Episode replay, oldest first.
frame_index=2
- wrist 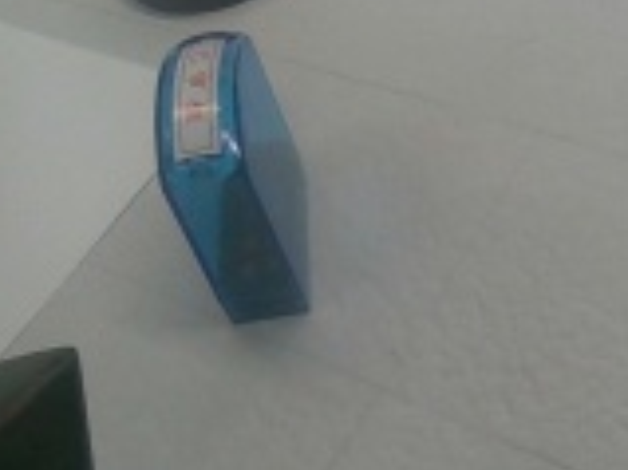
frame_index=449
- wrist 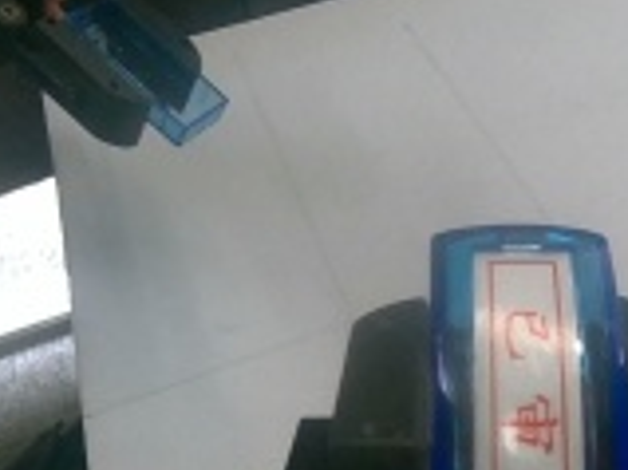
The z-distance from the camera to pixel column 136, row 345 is 13.8 in.
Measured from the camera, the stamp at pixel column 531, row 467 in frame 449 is 3.3 in away.
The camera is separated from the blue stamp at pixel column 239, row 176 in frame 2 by 7.4 in.
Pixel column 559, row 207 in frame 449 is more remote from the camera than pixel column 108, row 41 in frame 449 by 2.5 in.
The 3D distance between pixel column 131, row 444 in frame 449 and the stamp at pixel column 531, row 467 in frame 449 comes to 10.0 in.
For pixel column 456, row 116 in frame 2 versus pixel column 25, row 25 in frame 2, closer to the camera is pixel column 456, row 116 in frame 2.
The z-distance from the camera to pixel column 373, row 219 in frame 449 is 14.8 in.
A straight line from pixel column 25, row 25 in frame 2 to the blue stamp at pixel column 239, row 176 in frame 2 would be 7.1 in long.
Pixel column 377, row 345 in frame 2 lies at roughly 8.4 in from the camera.
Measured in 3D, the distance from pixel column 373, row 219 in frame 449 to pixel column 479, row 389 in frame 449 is 11.4 in.
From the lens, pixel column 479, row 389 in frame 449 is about 3.4 in away.
